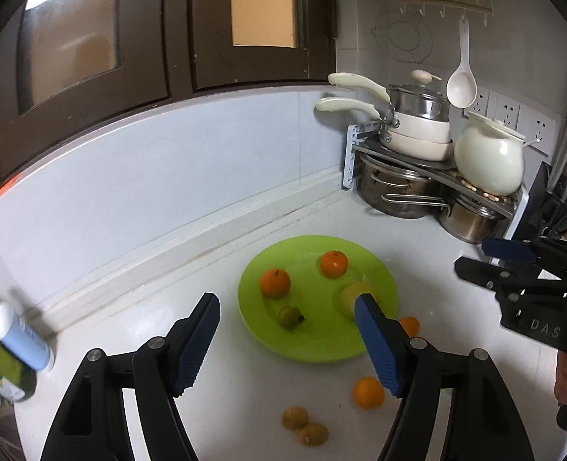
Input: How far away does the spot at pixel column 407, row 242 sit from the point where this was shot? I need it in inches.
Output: Estimated at 15.9 in.
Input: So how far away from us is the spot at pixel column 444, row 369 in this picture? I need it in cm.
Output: It's roughly 5.7 cm from the lens.
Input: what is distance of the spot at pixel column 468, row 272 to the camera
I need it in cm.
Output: 13.0 cm, roughly.
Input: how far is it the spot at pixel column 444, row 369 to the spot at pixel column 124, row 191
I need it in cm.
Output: roughly 37.0 cm
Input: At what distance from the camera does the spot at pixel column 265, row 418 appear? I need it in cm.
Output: I'd estimate 18.8 cm.
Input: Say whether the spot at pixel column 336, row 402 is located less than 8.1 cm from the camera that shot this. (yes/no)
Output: No
